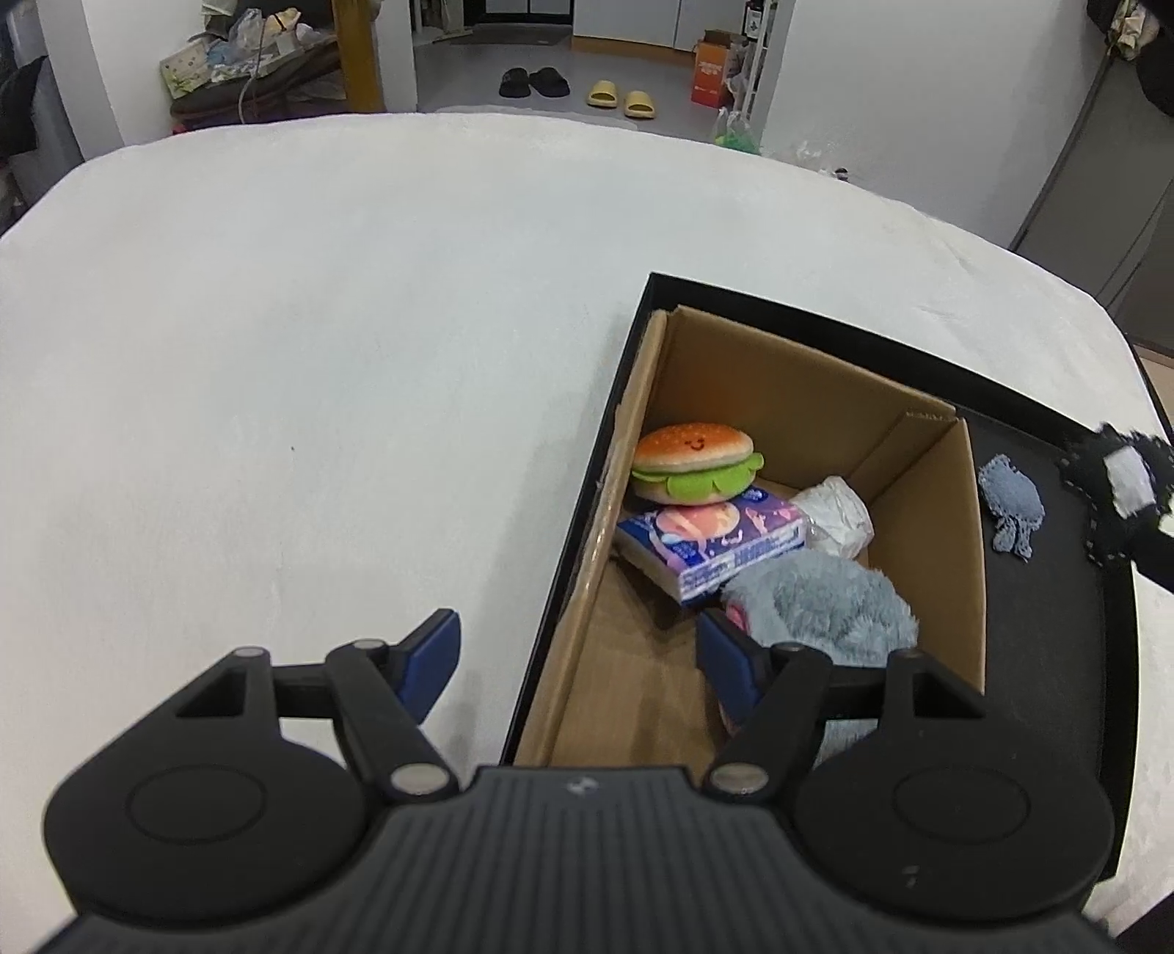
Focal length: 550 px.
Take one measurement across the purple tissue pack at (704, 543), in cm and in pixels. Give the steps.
Real size: about 7.3 cm
Endpoints: (637, 568), (798, 509)
Size in the image = sqrt((798 - 637)^2 + (568 - 509)^2) = 171 px
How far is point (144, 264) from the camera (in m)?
0.390
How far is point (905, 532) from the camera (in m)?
0.229
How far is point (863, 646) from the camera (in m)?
0.173
